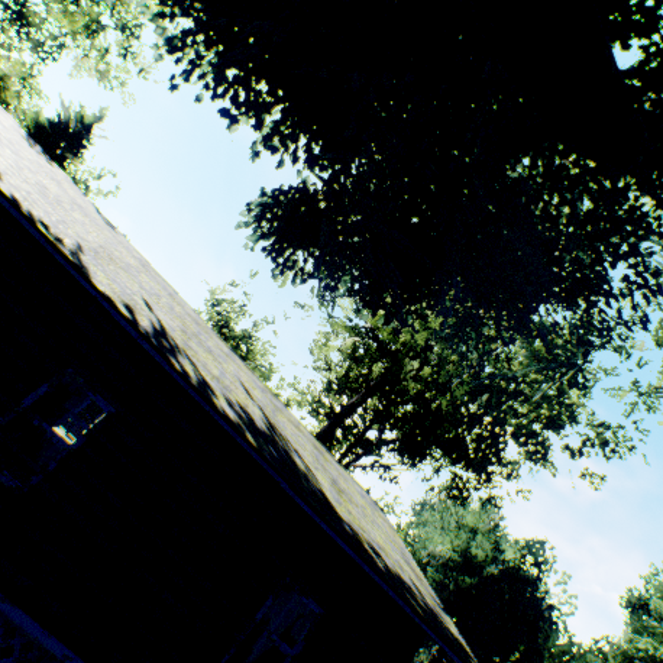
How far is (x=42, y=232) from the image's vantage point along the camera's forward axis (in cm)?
660

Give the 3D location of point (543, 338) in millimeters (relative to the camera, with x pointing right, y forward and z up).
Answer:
(3708, 7770, -100)

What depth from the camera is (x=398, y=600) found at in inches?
312

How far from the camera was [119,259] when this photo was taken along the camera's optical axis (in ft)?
32.1

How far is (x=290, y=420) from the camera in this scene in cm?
1280

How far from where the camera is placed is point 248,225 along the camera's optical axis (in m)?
10.9

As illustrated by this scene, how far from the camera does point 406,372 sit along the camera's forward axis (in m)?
20.4

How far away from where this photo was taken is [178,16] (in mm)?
11235

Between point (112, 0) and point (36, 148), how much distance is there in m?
4.10

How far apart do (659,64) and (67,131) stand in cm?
3319

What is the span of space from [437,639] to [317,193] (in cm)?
914

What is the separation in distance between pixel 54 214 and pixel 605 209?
10.4m

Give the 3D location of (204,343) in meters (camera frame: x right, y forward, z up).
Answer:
(-2.76, 10.68, -0.23)

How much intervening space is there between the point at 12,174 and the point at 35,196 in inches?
16.5

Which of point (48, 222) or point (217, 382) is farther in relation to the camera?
point (217, 382)

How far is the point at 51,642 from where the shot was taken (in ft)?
23.1

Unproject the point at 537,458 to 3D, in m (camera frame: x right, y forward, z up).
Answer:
(9.66, 21.23, -5.84)

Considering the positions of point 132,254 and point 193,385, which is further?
point 132,254

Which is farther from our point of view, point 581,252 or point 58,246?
point 581,252

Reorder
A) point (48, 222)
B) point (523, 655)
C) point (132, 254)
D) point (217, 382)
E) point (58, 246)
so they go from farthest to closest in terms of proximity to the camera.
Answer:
point (523, 655)
point (132, 254)
point (217, 382)
point (48, 222)
point (58, 246)

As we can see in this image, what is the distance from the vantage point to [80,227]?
29.2 feet

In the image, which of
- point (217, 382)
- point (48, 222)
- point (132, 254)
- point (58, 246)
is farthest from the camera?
point (132, 254)

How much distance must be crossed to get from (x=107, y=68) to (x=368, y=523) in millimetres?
25446
